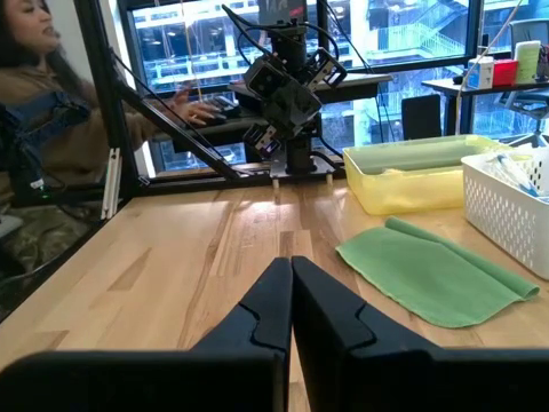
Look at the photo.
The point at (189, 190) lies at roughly 76.6 centimetres from the camera.
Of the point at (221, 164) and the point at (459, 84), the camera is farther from the point at (459, 84).
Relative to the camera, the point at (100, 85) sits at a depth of 68.8 centimetres.
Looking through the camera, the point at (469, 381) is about 3.6 centimetres away.
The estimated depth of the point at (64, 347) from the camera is 35.4 centimetres.
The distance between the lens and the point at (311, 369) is 8.0 centimetres.
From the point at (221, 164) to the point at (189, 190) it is 8.8 centimetres.
